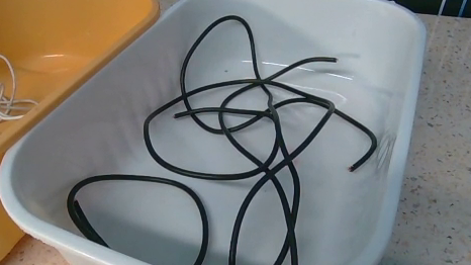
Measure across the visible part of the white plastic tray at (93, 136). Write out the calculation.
Real size ~ 16.0 cm
Edge pixels: (46, 119), (399, 189)
Apparent size = sqrt((399 - 46)**2 + (189 - 119)**2) = 360 px
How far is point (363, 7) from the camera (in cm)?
26.8
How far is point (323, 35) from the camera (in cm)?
29.1
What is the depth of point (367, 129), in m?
0.252
